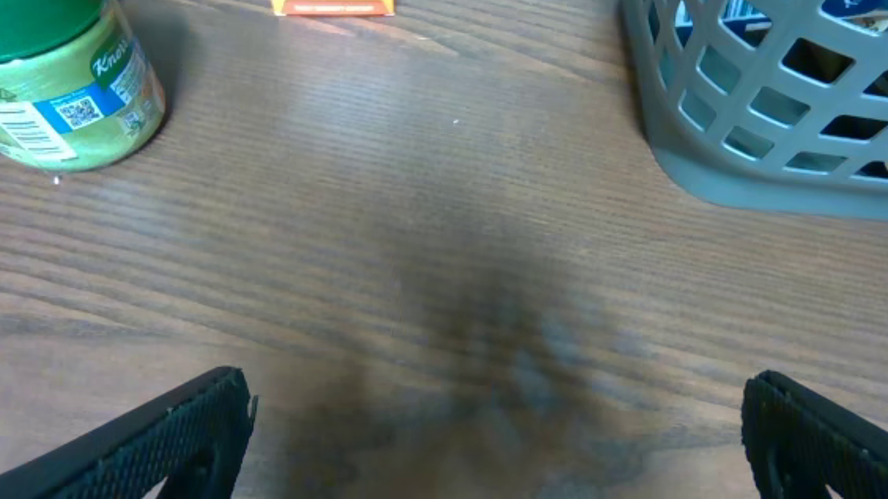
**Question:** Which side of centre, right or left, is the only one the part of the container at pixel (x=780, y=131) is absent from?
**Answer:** Left

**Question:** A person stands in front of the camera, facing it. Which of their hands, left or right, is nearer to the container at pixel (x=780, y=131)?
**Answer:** Left

